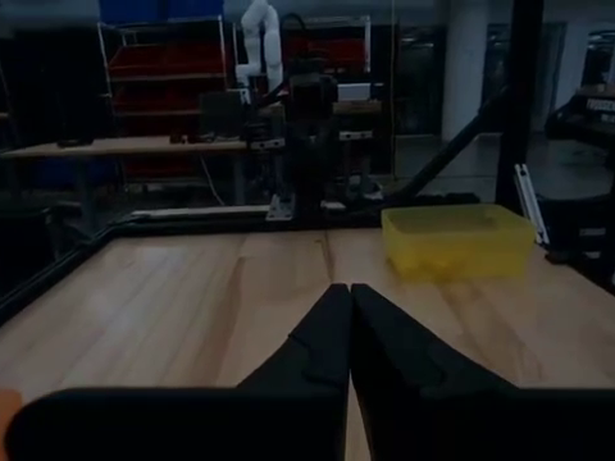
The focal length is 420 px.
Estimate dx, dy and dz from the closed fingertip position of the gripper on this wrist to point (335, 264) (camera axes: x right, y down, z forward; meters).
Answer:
(0.029, 0.030, 0.502)

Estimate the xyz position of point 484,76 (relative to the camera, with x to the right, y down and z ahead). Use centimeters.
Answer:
(194.1, -168.8, 449.8)

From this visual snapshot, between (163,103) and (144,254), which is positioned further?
(163,103)

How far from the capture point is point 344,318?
0.274ft

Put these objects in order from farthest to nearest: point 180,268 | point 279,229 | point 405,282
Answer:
point 279,229, point 180,268, point 405,282

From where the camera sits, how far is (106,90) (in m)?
3.46

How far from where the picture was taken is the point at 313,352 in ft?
0.23

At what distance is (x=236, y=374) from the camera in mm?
381

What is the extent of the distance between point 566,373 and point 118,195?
3.69 m

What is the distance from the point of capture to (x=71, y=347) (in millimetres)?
437

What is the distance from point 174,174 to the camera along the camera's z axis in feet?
11.23

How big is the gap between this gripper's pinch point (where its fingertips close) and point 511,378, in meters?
0.32

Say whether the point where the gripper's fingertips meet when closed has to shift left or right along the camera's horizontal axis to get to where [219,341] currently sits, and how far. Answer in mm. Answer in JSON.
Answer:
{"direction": "left", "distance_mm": 104}

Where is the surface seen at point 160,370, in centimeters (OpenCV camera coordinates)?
(-13.9, 13.3, 39.3)

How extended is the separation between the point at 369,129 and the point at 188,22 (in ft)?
10.88

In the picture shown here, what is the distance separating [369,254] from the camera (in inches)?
25.11

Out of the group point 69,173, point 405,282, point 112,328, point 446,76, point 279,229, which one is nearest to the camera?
point 112,328

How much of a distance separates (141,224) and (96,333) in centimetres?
35.6

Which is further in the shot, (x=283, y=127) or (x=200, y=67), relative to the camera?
(x=200, y=67)

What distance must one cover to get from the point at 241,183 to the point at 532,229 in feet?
8.17

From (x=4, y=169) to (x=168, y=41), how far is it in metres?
1.59

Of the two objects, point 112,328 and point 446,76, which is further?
point 446,76

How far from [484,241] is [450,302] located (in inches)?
4.04

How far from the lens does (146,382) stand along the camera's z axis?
378 millimetres

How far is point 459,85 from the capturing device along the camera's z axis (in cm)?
455.2

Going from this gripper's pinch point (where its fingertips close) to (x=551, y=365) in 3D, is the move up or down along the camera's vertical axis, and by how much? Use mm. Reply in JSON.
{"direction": "down", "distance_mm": 103}

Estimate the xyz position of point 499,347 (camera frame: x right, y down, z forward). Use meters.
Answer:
(0.187, 0.115, 0.399)
